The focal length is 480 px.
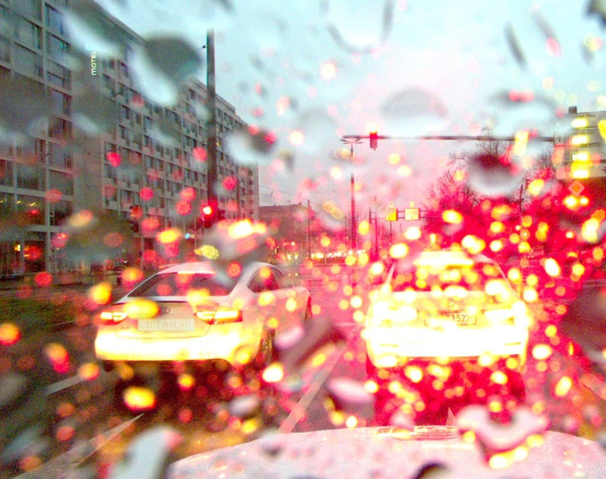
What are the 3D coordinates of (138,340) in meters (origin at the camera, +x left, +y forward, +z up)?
(1.66, 5.67, -1.06)

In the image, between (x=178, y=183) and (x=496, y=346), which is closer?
(x=496, y=346)

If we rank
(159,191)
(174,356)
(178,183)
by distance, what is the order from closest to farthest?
(174,356) → (159,191) → (178,183)

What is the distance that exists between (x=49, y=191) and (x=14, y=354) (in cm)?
5815

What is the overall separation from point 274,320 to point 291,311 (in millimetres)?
1046

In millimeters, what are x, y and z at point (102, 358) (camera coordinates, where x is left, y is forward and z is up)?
(2068, 5849, -1279)

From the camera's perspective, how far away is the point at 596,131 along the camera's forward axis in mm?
14301

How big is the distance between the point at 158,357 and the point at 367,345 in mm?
2219

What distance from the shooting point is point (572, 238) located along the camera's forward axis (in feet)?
217

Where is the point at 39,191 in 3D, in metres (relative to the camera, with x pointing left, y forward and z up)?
(27.23, 60.00, 5.15)

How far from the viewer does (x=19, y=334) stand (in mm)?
10010

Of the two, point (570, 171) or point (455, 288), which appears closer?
point (455, 288)

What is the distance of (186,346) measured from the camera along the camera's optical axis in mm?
5535

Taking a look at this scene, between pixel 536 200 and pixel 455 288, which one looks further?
pixel 536 200

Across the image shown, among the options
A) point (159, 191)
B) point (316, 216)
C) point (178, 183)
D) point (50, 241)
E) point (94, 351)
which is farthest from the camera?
point (178, 183)

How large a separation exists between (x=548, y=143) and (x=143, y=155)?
6779cm

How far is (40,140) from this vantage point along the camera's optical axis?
60.5 meters

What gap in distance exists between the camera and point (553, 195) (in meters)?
15.0

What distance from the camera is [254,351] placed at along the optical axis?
5.75m

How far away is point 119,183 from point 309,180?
31.5 meters

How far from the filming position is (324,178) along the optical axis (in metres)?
49.4

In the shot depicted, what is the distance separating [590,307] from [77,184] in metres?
64.7

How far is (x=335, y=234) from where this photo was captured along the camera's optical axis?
4960 centimetres
